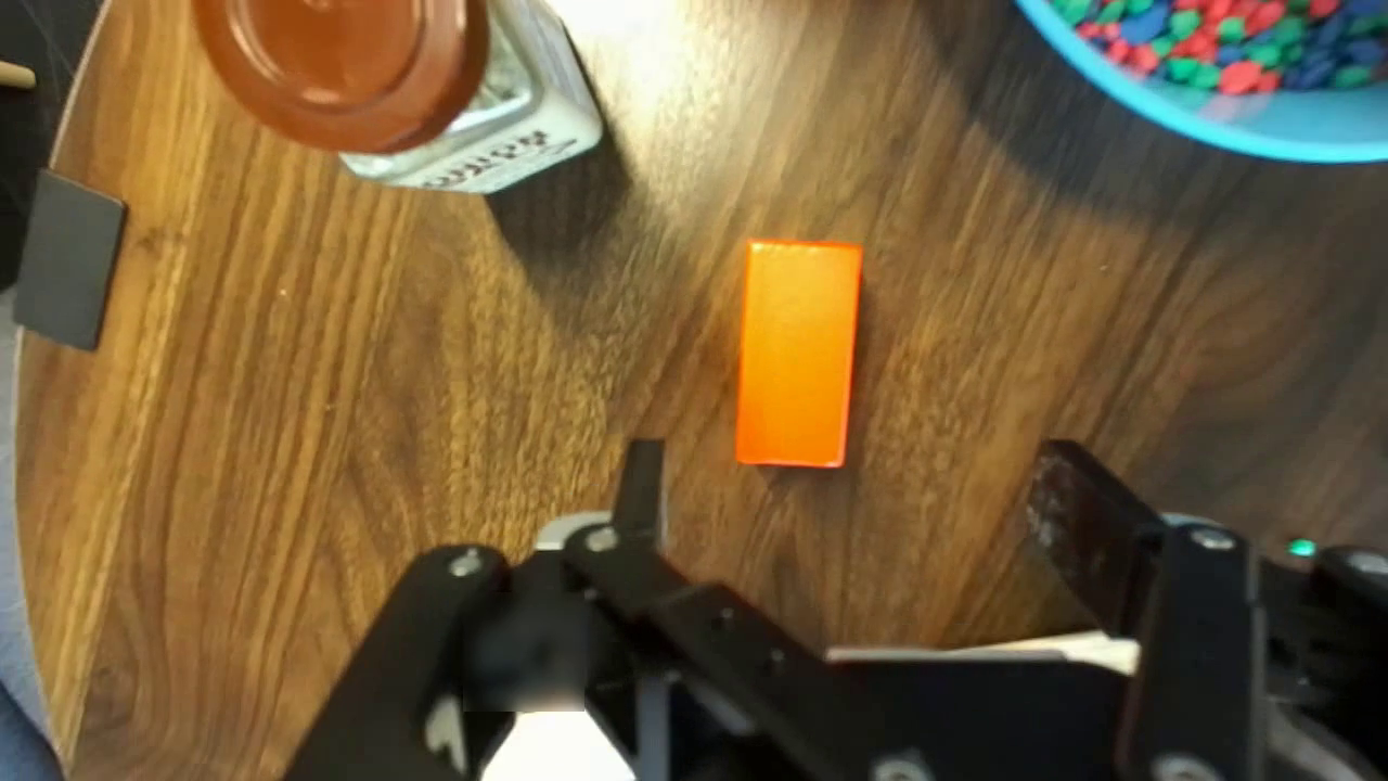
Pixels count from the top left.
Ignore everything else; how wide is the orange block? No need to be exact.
About 1 inch, judging by the image.
